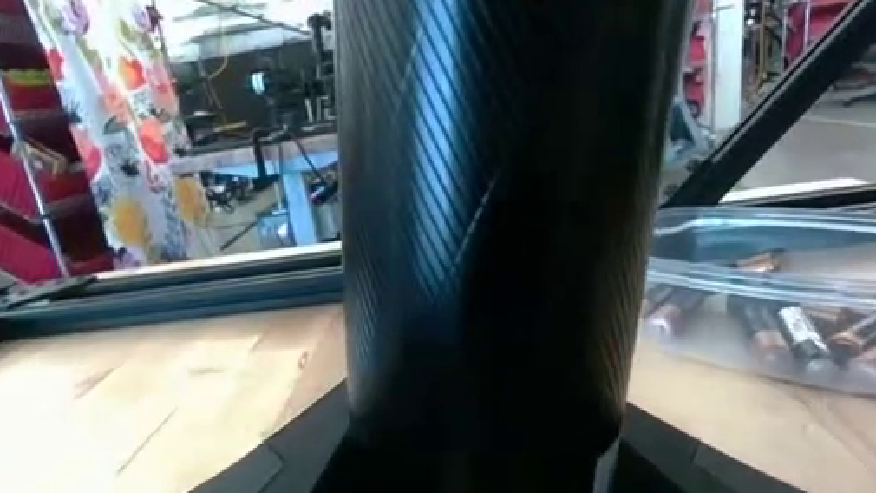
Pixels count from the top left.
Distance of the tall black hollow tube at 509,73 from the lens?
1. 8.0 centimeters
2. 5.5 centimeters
2.
